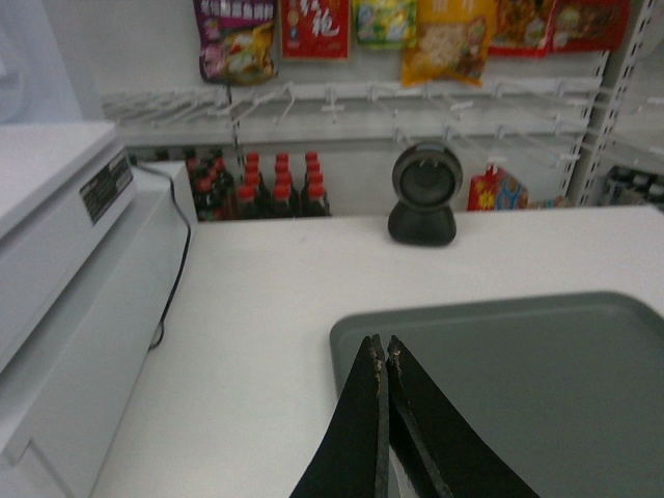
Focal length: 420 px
**Question:** Less than 1000 millimeters between the lens and the scanner at 423,194? Write 1 for yes and 0 for no.
**Answer:** 1

**Question:** Which is nearer to the camera, would you say: pixel 475,442 or the white machine at 63,270?
**Answer:** pixel 475,442

**Question:** Camera-wise, pixel 125,435 or pixel 251,112, which is closer?
**Answer:** pixel 125,435

**Question:** Tell me whether pixel 352,57 is closer to the camera than pixel 606,189. Write 1 for yes and 0 for no.
**Answer:** 1

